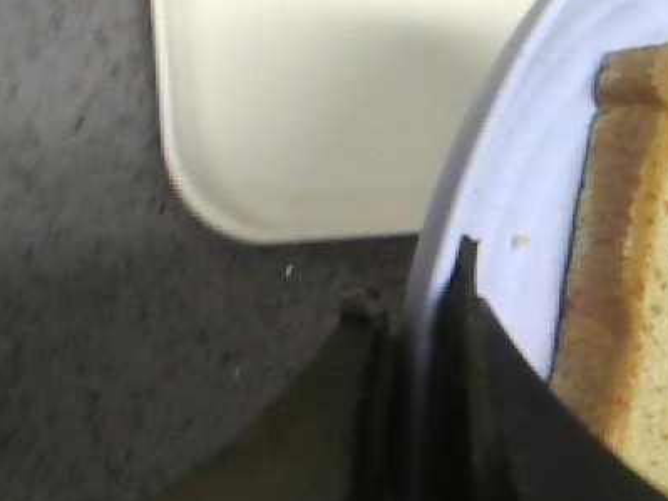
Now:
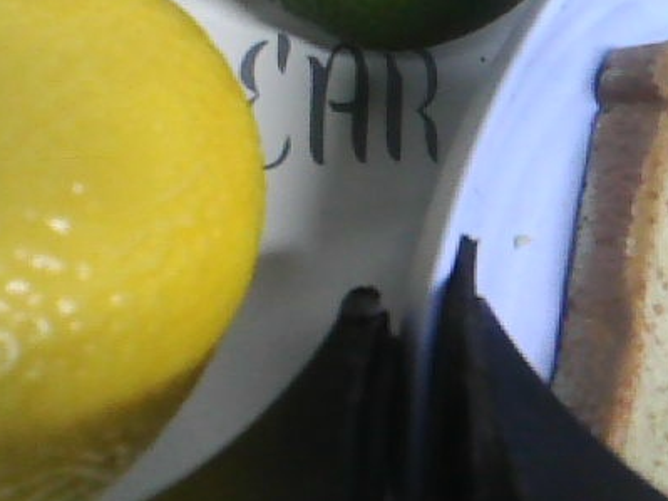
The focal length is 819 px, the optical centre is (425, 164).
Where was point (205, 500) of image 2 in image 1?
on the gripper
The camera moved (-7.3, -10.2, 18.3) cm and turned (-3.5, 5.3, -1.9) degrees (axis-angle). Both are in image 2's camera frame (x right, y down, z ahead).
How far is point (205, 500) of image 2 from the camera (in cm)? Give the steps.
Same point in image 1: it moves with the camera, so can't triangulate
Estimated depth ≈ 6.7 cm
